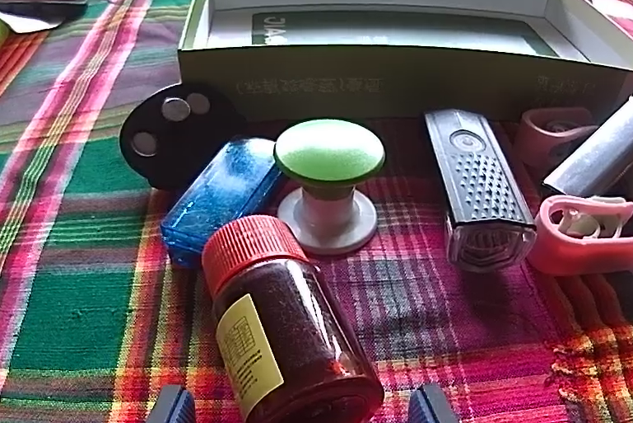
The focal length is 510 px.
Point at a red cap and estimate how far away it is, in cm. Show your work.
Position in the image: (251, 246)
Endpoints: (201, 267), (291, 232)
Span in the image = √((291 - 201)² + (267 - 232)²) = 97 px
Real span ≈ 2.5 cm
Depth = focal length × real span / span in the image = 510 × 2.5 / 97 = 13.1 cm
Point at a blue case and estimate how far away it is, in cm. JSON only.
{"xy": [219, 199], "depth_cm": 15.7}
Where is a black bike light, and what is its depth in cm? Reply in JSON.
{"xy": [478, 190], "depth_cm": 14.9}
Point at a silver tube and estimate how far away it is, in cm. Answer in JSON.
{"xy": [607, 148], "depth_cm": 17.2}
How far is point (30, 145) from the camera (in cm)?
20.9
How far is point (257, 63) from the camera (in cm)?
18.7
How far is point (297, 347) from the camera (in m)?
0.104
